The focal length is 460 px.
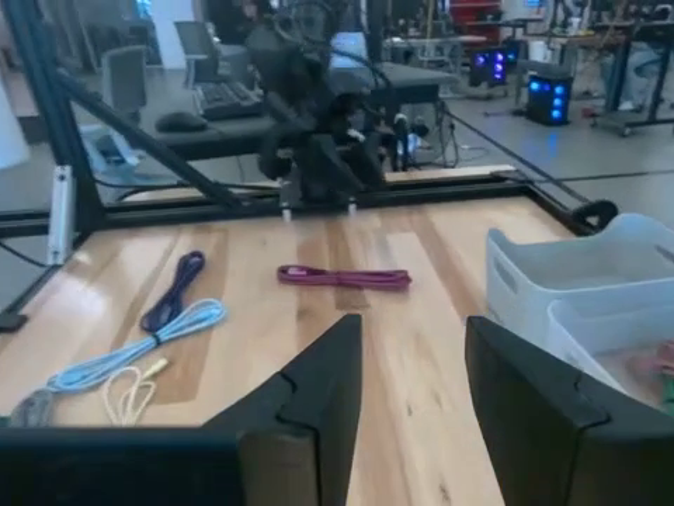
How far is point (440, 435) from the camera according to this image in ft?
1.135

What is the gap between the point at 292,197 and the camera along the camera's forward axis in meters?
0.758

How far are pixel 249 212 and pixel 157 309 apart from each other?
0.901ft

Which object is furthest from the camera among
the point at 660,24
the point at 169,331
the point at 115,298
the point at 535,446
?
the point at 660,24

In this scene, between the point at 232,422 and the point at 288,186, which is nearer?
the point at 232,422

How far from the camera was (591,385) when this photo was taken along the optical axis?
0.223 ft

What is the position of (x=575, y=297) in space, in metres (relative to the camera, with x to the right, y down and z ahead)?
(0.196, 0.036, 0.363)

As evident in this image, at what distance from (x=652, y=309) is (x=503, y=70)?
5.289 meters

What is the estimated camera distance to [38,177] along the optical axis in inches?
136.76

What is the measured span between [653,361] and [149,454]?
0.460 m

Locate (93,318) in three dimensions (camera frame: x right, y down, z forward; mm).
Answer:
(-267, 72, 526)

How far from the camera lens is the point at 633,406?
6.1cm

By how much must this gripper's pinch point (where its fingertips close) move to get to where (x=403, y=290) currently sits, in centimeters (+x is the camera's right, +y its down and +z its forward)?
(5.9, 2.4, 42.6)

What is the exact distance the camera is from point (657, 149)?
12.246ft

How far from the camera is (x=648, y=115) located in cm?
430.5

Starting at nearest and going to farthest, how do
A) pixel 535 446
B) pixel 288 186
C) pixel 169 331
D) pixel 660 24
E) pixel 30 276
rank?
pixel 535 446 < pixel 169 331 < pixel 30 276 < pixel 288 186 < pixel 660 24

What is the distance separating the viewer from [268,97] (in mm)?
566

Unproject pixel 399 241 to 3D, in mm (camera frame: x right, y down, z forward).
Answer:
(89, -17, 648)

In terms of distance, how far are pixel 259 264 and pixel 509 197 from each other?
43.5 cm

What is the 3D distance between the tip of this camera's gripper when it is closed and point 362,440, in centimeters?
27.1

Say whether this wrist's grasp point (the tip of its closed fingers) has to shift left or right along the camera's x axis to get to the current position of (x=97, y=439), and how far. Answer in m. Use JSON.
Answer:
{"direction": "left", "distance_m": 0.038}

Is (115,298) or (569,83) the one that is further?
(569,83)

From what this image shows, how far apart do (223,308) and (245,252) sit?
0.146 metres

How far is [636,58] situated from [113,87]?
4635 millimetres

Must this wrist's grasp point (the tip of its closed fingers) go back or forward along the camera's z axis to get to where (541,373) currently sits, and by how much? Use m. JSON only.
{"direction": "back", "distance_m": 0.035}

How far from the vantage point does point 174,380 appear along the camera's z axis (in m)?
0.428

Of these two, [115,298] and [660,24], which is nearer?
[115,298]
